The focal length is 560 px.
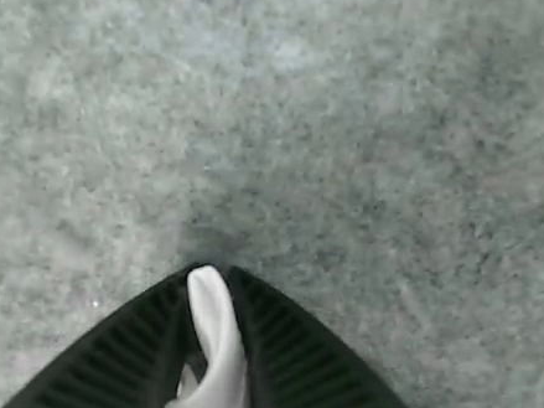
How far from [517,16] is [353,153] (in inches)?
1.55

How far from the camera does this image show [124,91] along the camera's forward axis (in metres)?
0.106

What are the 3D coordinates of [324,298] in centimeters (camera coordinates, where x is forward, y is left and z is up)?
(12.3, -1.1, -2.1)

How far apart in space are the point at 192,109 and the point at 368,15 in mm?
38

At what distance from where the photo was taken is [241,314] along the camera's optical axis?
0.360ft

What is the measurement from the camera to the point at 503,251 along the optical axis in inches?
4.80

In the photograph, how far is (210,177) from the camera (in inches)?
4.44

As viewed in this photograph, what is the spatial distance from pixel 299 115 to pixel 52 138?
4.9cm

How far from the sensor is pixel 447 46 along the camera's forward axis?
0.353 feet

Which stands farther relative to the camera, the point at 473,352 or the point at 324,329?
the point at 473,352

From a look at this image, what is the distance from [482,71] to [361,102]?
2.4 centimetres

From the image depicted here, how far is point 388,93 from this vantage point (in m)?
0.110

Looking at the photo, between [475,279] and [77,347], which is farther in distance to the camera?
[475,279]

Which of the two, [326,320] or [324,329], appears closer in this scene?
[324,329]

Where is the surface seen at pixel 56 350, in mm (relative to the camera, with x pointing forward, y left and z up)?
(123, 47, -32)

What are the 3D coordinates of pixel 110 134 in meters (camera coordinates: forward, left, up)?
(0.109, 0.032, 0.014)

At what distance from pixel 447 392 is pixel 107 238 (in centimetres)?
8.5

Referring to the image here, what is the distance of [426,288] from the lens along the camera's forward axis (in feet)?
0.405

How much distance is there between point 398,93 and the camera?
0.360ft

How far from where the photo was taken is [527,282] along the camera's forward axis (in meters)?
0.125
